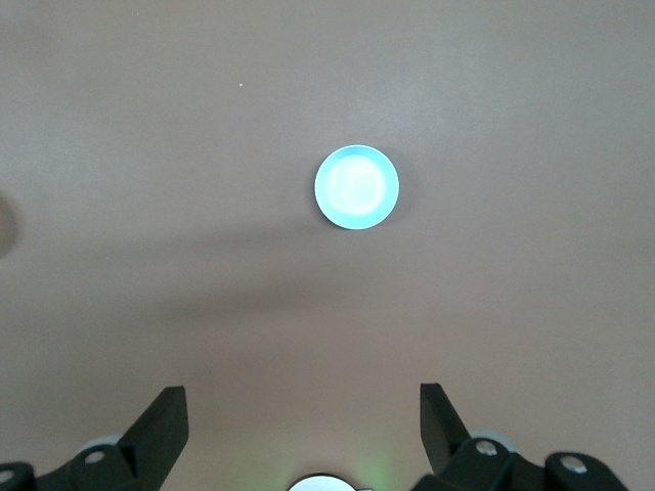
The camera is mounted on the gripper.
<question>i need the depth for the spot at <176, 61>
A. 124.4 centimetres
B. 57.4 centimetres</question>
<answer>B</answer>
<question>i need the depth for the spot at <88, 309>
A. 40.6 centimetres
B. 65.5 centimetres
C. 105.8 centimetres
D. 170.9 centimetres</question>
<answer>B</answer>
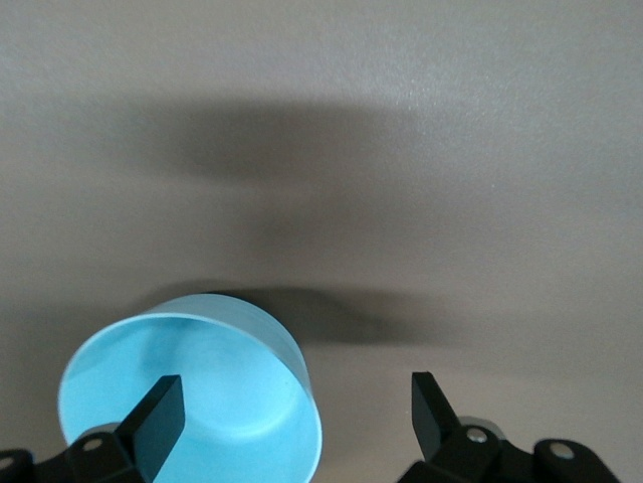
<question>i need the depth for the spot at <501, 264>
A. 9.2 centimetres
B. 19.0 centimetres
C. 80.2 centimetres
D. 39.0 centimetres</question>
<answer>B</answer>
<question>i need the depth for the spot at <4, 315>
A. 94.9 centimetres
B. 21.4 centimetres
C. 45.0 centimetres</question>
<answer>B</answer>
